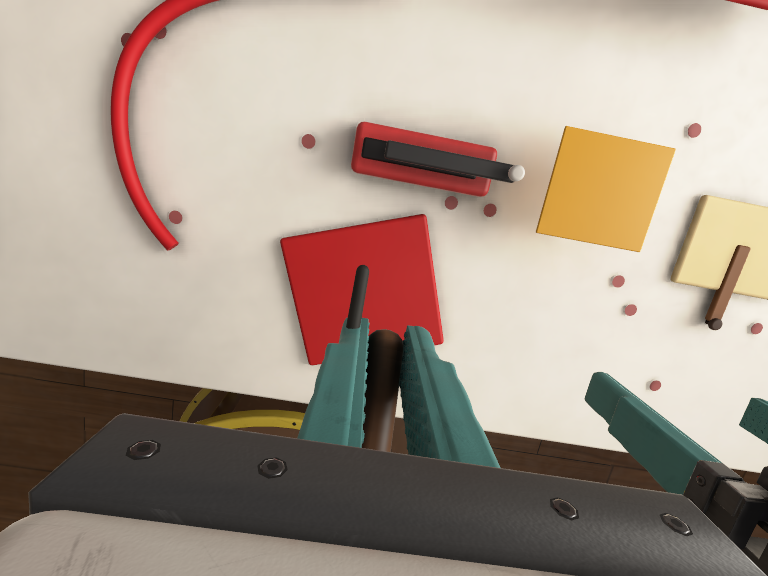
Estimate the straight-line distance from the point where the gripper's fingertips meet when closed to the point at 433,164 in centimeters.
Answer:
26.5

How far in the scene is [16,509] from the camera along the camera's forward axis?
1.403m

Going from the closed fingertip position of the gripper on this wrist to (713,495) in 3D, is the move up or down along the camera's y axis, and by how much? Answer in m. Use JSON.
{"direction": "down", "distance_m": 0.064}

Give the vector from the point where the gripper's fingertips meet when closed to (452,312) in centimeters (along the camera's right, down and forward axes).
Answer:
(8.9, 0.5, 31.0)

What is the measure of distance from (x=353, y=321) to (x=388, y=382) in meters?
0.030

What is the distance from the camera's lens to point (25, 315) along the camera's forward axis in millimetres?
483

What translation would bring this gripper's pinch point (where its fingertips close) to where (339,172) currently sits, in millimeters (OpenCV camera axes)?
(-52, -163, 265)

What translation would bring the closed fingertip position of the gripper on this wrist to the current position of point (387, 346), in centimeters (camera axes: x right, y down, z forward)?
(0.2, -0.1, -1.6)

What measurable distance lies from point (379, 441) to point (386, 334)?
0.045 metres

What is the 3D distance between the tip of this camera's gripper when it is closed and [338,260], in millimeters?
292

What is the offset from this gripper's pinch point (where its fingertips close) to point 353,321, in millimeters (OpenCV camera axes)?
(-13, -13, -21)

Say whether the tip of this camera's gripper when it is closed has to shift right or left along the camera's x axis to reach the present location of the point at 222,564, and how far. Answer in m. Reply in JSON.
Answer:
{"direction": "left", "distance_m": 0.019}

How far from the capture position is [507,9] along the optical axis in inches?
16.18

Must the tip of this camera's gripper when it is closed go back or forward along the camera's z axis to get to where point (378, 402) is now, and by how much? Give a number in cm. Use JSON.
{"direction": "back", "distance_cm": 2.4}

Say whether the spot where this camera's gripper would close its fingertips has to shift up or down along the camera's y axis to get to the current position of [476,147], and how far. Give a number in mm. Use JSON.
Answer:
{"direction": "up", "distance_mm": 182}

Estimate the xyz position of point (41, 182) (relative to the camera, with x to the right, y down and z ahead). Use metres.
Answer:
(-0.400, -0.123, 0.445)

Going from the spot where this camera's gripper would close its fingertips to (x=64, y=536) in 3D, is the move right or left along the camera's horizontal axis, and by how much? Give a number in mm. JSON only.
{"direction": "left", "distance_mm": 38}

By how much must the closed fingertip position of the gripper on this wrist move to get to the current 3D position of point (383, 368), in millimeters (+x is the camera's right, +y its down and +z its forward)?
(0, 8, -19)

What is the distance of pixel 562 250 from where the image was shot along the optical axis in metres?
0.476
